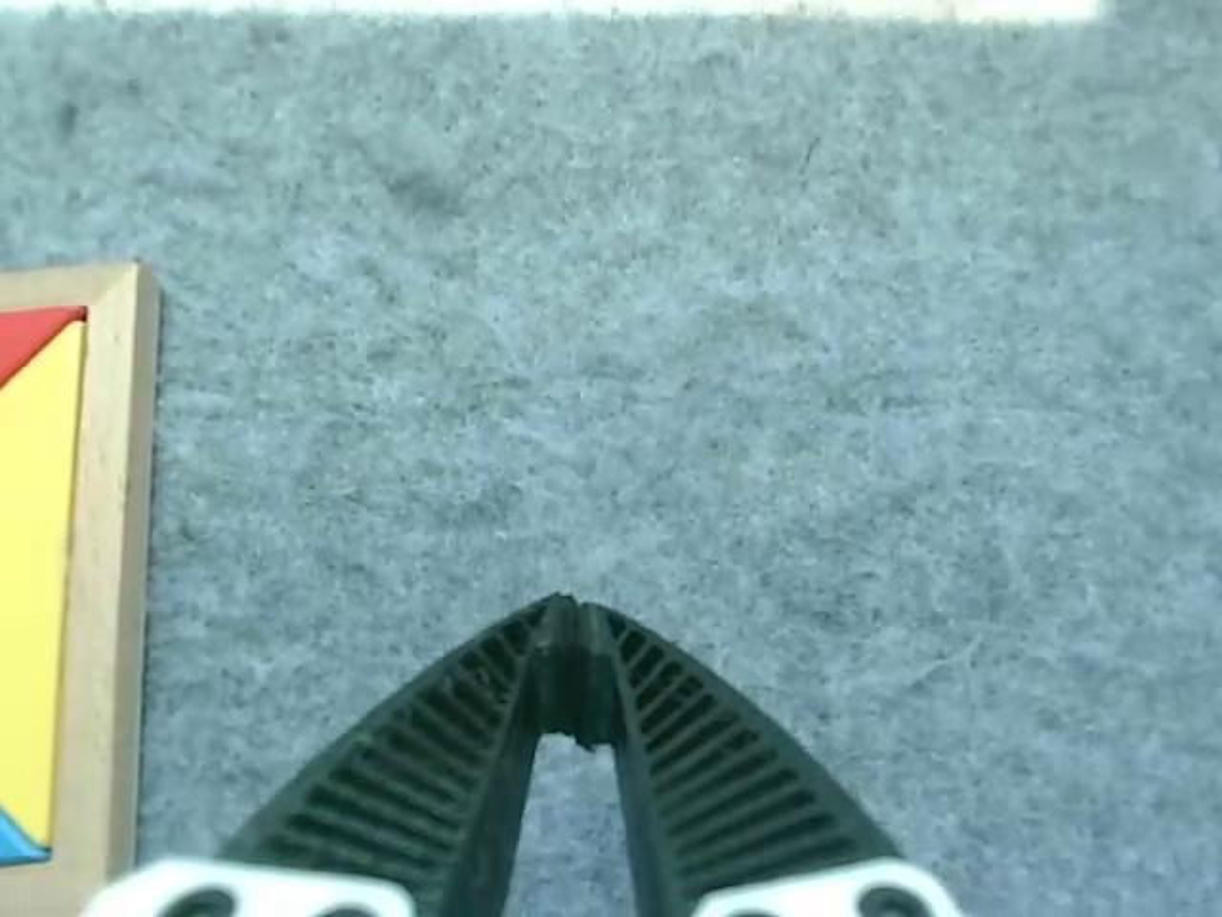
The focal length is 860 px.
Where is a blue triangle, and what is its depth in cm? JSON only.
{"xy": [20, 851], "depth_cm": 14.0}
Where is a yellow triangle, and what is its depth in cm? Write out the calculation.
Pixel: (41, 400)
Edges: (12, 818), (43, 351)
Span in the image = √((43 - 12)² + (818 - 351)²) = 468 px
Real span ≈ 8.3 cm
Distance = focal length · real span / span in the image = 860 · 8.3 / 468 = 15.3 cm
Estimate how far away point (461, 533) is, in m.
0.16
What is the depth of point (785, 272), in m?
0.18
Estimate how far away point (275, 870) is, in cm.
7.7
